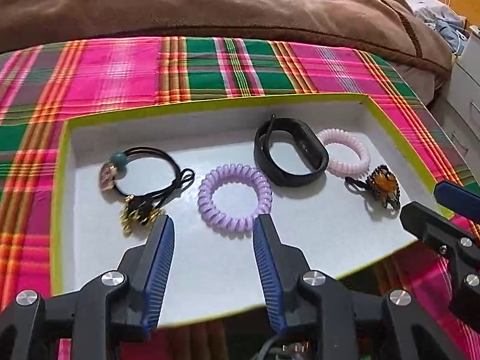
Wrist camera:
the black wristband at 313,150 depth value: 8.9 in.
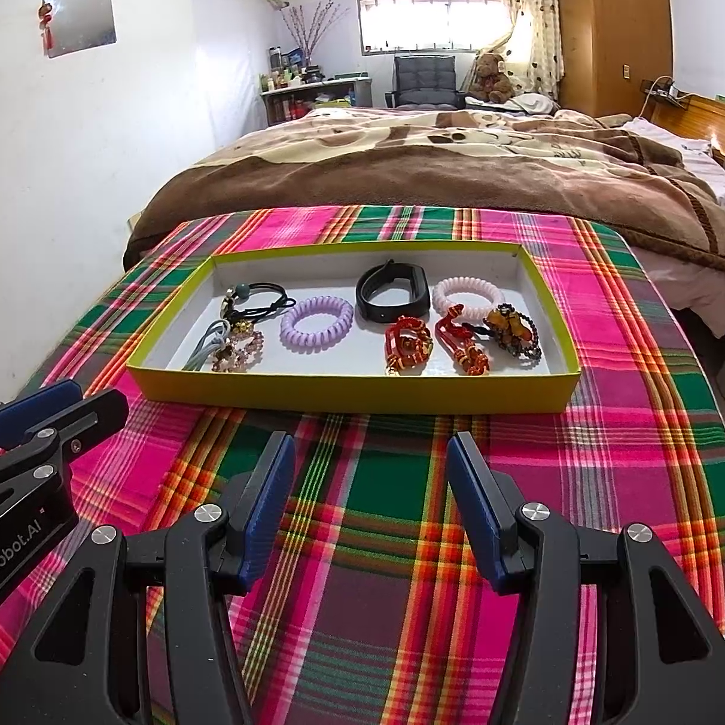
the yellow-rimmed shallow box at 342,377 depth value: 7.3 in.
